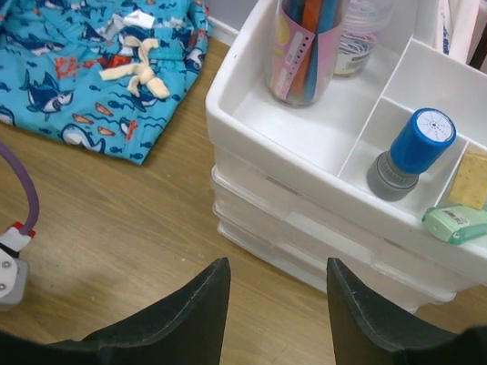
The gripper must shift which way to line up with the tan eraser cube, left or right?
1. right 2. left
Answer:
1
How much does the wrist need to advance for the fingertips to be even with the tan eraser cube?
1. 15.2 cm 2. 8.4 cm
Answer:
2
